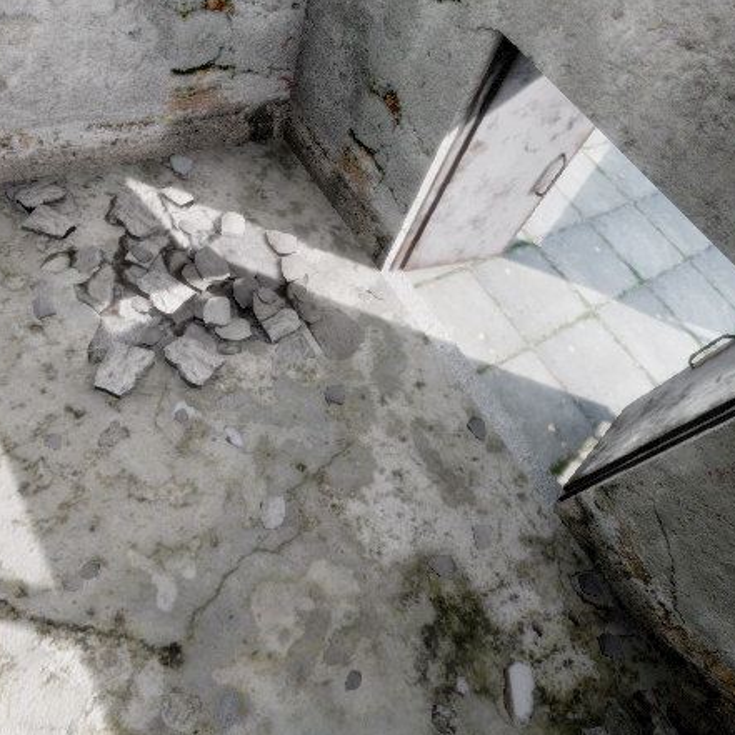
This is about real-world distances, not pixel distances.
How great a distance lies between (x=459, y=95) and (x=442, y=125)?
0.24 m

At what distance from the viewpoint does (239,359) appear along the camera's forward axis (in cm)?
392

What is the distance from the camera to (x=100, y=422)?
344 centimetres

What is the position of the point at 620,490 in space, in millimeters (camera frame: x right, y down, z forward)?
(1643, 785, 3436)

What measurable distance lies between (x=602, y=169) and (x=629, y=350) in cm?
295

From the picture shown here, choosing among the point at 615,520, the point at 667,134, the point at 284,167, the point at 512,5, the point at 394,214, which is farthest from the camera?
the point at 284,167

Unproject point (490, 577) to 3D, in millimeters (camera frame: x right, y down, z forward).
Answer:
(843, 1408, 3660)

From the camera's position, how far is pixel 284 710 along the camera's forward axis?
2991 mm

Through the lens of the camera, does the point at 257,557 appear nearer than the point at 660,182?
No

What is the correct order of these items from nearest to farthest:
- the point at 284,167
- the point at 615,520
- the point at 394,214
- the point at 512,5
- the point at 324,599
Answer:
the point at 512,5
the point at 324,599
the point at 615,520
the point at 394,214
the point at 284,167

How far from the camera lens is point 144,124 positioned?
4.29 m

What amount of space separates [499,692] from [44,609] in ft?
8.62

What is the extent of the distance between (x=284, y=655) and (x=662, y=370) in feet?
14.3

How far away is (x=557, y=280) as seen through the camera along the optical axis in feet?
18.0

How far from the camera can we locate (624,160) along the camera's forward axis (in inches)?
279

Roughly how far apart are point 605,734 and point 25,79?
557 cm

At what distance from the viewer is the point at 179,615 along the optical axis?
3.07 meters

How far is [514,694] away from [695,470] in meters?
1.74

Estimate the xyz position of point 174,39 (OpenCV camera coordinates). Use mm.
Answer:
(-1407, -2412, 3830)

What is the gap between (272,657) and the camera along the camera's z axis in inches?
122

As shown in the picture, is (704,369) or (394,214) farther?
(394,214)

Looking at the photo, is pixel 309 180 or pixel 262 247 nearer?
pixel 262 247

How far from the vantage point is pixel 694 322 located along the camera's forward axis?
19.0 feet
